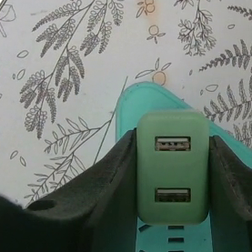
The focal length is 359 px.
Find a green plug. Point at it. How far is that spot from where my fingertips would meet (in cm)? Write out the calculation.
Where the fingertips would meet: pixel (174, 142), depth ≈ 14.9 cm
Green plug: pixel (173, 167), depth ≈ 12.4 cm
Ahead = object depth - fingertip depth = 12.4 - 14.9 = -2.5 cm
Right of the fingertips ≈ 0.0 cm
Down from the fingertips ≈ 0.6 cm
Distance = sqrt(ahead^2 + right^2 + down^2) = sqrt((-2.5)^2 + 0.0^2 + 0.6^2) = 2.6 cm
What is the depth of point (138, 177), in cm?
11.1
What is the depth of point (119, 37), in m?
0.199
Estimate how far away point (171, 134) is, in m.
0.124
